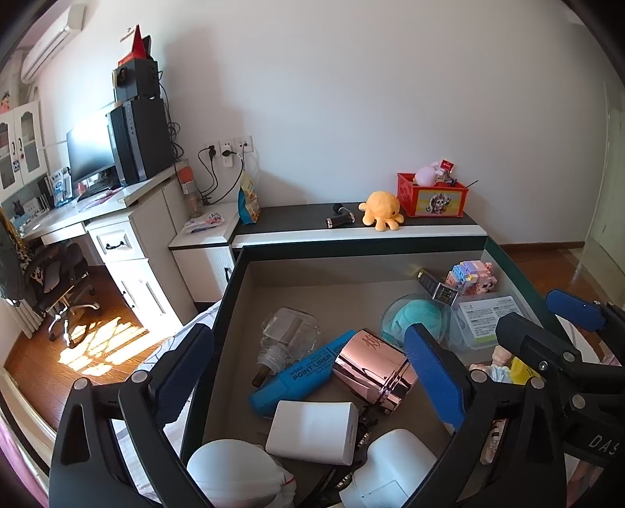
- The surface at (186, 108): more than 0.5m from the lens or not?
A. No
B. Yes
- B
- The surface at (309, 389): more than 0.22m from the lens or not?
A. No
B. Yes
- A
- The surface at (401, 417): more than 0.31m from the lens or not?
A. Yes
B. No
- B
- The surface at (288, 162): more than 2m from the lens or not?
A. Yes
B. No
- B
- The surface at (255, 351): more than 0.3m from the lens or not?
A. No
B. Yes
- A
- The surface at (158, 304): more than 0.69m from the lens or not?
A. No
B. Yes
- B
